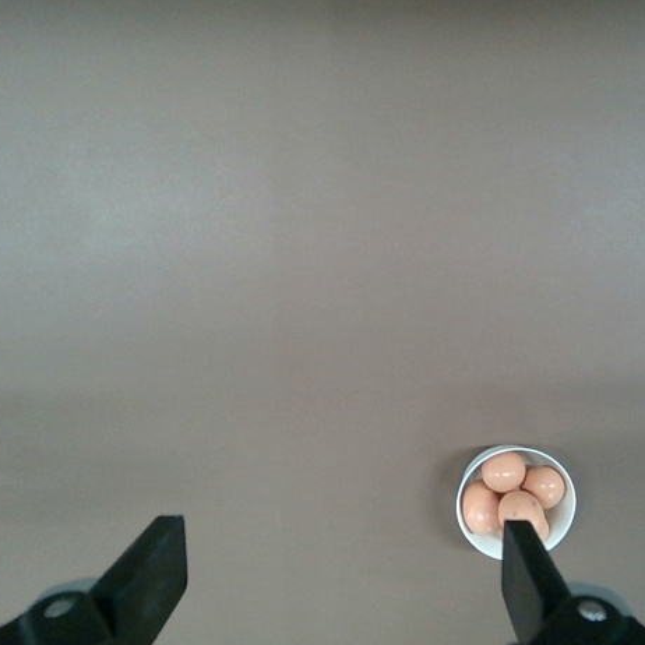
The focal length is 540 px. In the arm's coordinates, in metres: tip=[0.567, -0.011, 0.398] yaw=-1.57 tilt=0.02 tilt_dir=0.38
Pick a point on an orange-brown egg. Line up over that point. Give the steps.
Orange-brown egg: pixel (479, 500)
Spot straight below the gripper: (373, 355)
Error right in the image ≈ 0.103 m
Error up in the image ≈ -0.141 m
Image right, in the arm's axes = (cos(yaw), sin(yaw)) = (cos(-1.57), sin(-1.57)) = (0.001, -1.000)
Image up, in the arm's axes = (-sin(yaw), cos(yaw)) = (1.000, 0.001)
Move = error right × image right + error up × image up = 0.103 × (0.001, -1.000) + (-0.141) × (1.000, 0.001) = (-0.141, -0.103) m
New position = tip + move = (0.567, -0.011) + (-0.141, -0.103) = (0.426, -0.114) m
Distance to move = √((-0.141)² + (-0.103)²) = 0.175 m
Lined up before the move (within 0.02 m)? 0.175 ≥ 0.02, so no
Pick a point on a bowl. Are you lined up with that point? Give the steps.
Bowl: pixel (559, 517)
Spot straight below the gripper: (373, 355)
Error right in the image ≈ 0.186 m
Error up in the image ≈ -0.163 m
Image right, in the arm's axes = (cos(yaw), sin(yaw)) = (cos(-1.57), sin(-1.57)) = (0.001, -1.000)
Image up, in the arm's axes = (-sin(yaw), cos(yaw)) = (1.000, 0.001)
Move = error right × image right + error up × image up = 0.186 × (0.001, -1.000) + (-0.163) × (1.000, 0.001) = (-0.163, -0.186) m
New position = tip + move = (0.567, -0.011) + (-0.163, -0.186) = (0.404, -0.197) m
Distance to move = √((-0.163)² + (-0.186)²) = 0.247 m
Lined up (within 0.02 m)? 0.247 ≥ 0.02, so no
